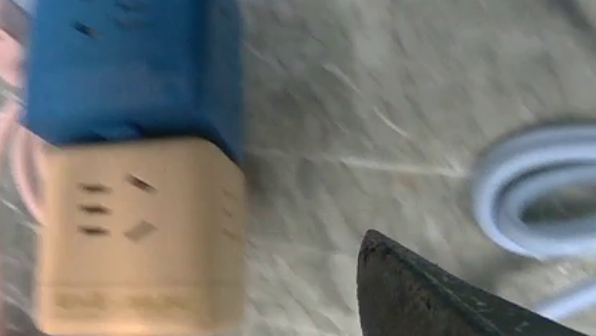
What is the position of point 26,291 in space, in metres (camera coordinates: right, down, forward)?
(-0.144, 0.066, 0.308)

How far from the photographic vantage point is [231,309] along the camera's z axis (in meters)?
0.186

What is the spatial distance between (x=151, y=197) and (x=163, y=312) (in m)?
0.033

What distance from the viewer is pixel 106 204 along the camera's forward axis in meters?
0.173

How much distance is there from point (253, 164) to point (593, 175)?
0.425ft

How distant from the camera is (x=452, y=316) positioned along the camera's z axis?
3.85 inches

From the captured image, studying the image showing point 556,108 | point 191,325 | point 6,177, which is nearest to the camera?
point 191,325

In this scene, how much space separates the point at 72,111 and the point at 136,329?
0.065 m

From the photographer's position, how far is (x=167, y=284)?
0.168 metres

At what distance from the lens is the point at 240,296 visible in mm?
196

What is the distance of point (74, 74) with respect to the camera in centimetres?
17.1

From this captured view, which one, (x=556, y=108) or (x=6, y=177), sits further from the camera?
(x=6, y=177)

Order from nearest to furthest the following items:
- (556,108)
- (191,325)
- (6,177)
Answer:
(191,325) < (556,108) < (6,177)

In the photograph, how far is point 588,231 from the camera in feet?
0.780

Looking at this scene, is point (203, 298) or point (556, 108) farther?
point (556, 108)

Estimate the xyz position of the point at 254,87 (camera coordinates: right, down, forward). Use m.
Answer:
(-0.020, -0.035, 0.269)

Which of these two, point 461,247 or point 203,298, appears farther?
point 461,247

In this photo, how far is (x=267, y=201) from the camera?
0.272m

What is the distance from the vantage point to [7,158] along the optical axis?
0.305m

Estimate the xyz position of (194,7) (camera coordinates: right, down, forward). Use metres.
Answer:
(-0.030, -0.046, 0.174)

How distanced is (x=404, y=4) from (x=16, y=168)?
20.5 cm
